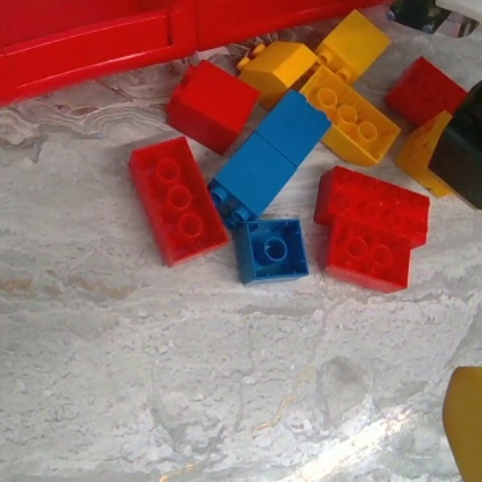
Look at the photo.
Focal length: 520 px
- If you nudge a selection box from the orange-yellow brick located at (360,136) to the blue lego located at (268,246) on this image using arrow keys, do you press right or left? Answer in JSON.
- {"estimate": "left"}
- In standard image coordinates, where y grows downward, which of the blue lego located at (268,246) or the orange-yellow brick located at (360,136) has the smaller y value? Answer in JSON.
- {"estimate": "the orange-yellow brick"}
